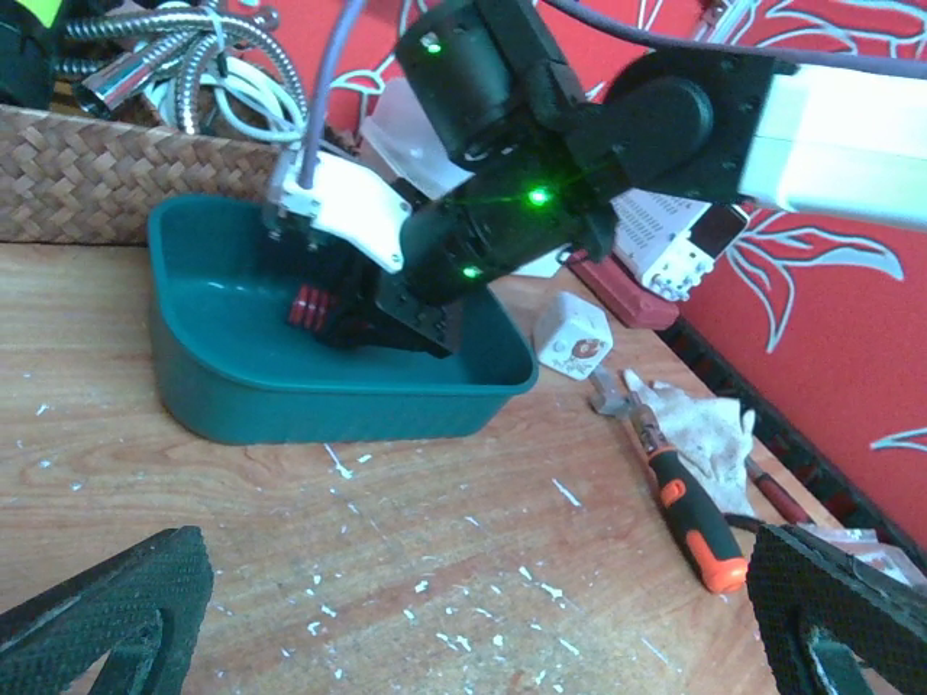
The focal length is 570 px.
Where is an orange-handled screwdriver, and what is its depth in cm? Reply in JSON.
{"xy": [700, 529], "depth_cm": 42.1}
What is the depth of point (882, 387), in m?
0.662
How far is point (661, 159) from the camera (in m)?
0.234
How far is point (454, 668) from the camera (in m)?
0.273
